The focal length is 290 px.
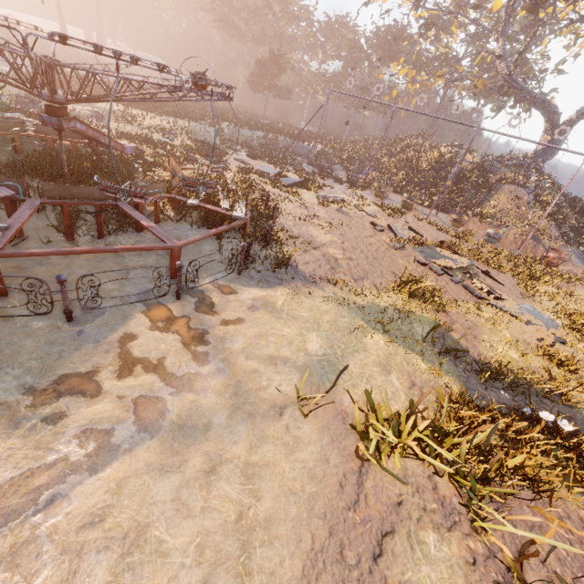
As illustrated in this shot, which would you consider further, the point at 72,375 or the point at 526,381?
the point at 526,381

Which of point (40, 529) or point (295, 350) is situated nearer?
point (40, 529)

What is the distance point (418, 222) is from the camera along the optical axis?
768 inches

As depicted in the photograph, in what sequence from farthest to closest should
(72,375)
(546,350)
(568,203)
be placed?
(568,203) > (546,350) > (72,375)

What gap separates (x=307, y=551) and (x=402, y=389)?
3413 millimetres

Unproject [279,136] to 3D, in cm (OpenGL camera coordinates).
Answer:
(-138, 1738, -3262)

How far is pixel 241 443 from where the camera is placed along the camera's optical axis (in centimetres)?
425

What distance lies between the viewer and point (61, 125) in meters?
8.54

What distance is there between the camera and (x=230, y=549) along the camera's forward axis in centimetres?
324

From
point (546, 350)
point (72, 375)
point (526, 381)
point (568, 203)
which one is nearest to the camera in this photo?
point (72, 375)

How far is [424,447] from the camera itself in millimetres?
4555

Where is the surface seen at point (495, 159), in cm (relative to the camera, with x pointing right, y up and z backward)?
(1910, 1243, -2734)

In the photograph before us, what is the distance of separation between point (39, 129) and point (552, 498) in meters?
17.9

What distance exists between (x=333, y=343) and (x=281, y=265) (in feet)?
10.9

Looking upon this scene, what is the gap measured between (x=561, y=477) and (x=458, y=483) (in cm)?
230

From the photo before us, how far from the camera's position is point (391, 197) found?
83.1 feet

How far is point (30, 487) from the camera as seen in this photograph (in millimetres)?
3281

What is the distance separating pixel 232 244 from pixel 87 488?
7.03m

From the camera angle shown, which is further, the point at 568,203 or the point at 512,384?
the point at 568,203

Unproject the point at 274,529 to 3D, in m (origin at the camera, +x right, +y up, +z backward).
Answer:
(-0.21, -2.84, -3.48)

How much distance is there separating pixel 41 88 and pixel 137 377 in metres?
8.71

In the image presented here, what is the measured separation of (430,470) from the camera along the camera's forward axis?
4.56 metres

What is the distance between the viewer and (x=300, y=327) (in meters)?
6.73
